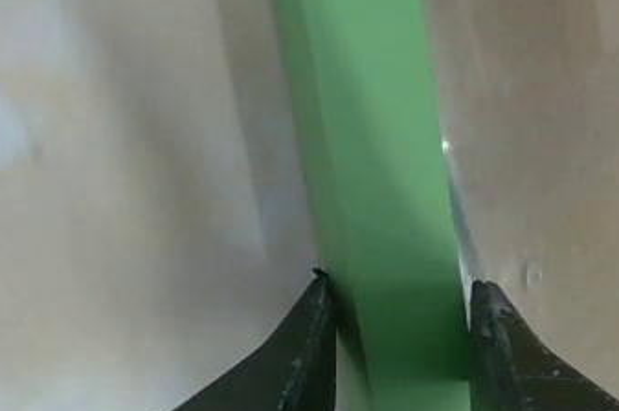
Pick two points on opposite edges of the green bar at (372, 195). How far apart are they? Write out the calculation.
True size ≈ 2.4 cm
Edge pixels: (313, 206), (445, 183)
Apparent size = √((445 − 313)² + (206 − 183)²) = 134 px
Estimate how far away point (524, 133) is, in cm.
16.0
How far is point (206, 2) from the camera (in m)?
0.135
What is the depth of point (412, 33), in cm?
12.8
